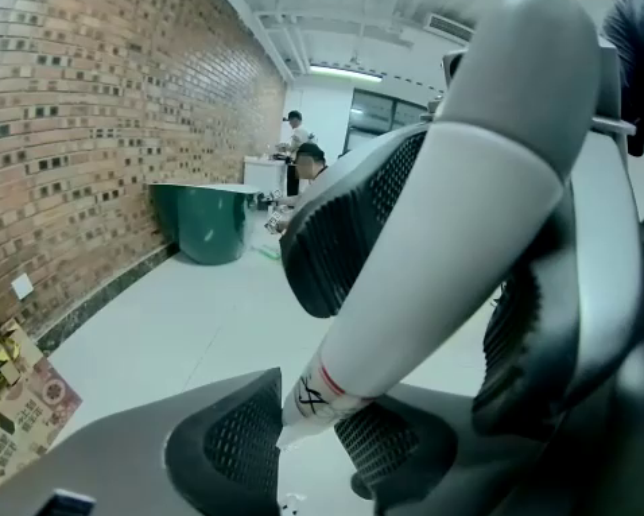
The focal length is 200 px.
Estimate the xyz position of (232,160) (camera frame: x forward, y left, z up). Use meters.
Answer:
(2.209, 1.076, 1.198)

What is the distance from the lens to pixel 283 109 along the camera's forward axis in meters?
3.60

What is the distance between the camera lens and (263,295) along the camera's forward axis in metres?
1.27

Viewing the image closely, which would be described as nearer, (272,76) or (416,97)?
(272,76)

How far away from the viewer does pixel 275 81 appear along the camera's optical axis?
278.6cm

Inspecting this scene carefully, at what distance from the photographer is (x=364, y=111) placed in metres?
3.82

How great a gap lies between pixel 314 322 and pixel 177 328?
30.07 inches

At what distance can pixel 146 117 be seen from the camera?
86.7 cm

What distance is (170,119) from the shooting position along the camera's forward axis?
107.6 cm

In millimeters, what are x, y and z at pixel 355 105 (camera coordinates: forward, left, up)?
(3759, -752, 3245)

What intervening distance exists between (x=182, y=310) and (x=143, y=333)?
25.7cm

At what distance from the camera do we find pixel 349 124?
3.89m

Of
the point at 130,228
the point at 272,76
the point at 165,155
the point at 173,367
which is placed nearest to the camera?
the point at 173,367

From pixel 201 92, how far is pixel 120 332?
191.6 cm

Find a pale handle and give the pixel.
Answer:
(447, 237)

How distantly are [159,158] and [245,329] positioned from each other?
133.9 centimetres

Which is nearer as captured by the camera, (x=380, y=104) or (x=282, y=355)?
(x=282, y=355)

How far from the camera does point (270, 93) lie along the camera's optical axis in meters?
2.74
